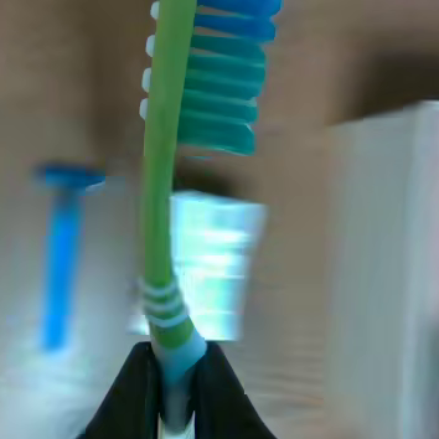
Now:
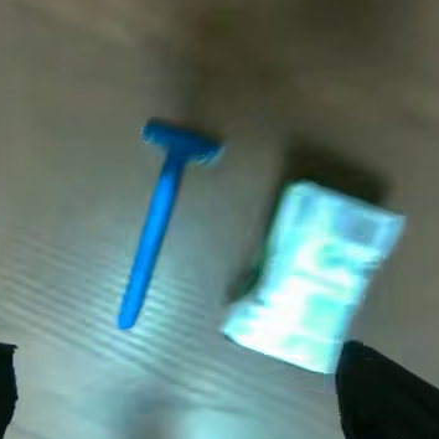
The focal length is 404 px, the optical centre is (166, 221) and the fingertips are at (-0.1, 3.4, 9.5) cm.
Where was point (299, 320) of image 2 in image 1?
[202, 302]
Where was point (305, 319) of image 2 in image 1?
[207, 300]
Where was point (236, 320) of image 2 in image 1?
[140, 317]
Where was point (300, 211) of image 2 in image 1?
[187, 216]
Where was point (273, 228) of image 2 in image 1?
[170, 233]
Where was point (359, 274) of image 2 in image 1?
[241, 254]
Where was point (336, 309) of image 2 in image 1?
[229, 285]
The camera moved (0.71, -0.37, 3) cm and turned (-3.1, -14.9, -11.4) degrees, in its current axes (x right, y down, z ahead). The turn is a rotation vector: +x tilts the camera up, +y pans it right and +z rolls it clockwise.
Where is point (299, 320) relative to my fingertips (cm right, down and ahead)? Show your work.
Match in image 1: (202, 302)
Lens distortion: small
Corrected for the turn = (202, 302) rotated by (3.1, 14.9, 11.4) degrees = (295, 300)
Disparity in y = 300 - 320 = -20 px
Pixels from centre = 300 - 221 = 79 px
Depth = (focal length × move down - pixels from centre × move ahead) / disparity = (404 × (-0.37) - 79 × 3) / (-20) = (-149.48 - 237) / (-20) = -386.48 / (-20) = 19.3 cm
Right of the camera = (x - centre x) × depth / focal length = (299 - 166) × 19.3 / 404 = 6.4 cm
Down from the camera = (y - centre y) × depth / focal length = (320 - 221) × 19.3 / 404 = 4.7 cm
Offset = (right, down, depth) - fingertips = (6.4, 4.7, 19.3) - (-0.1, 3.4, 9.5) = (6.5, 1.3, 9.8) cm
Between the fingers? no
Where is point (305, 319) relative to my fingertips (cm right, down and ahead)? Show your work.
Match in image 1: (207, 300)
Lens distortion: small
Corrected for the turn = (207, 300) rotated by (3.1, 14.9, 11.4) degrees = (301, 299)
Disparity in y = 299 - 319 = -20 px
Pixels from centre = 299 - 221 = 78 px
Depth = (focal length × move down - pixels from centre × move ahead) / disparity = (404 × (-0.37) - 78 × 3) / (-20) = (-149.48 - 234) / (-20) = -383.48 / (-20) = 19.2 cm
Right of the camera = (x - centre x) × depth / focal length = (305 - 166) × 19.2 / 404 = 6.6 cm
Down from the camera = (y - centre y) × depth / focal length = (319 - 221) × 19.2 / 404 = 4.7 cm
Offset = (right, down, depth) - fingertips = (6.6, 4.7, 19.2) - (-0.1, 3.4, 9.5) = (6.7, 1.3, 9.7) cm
Between the fingers? no
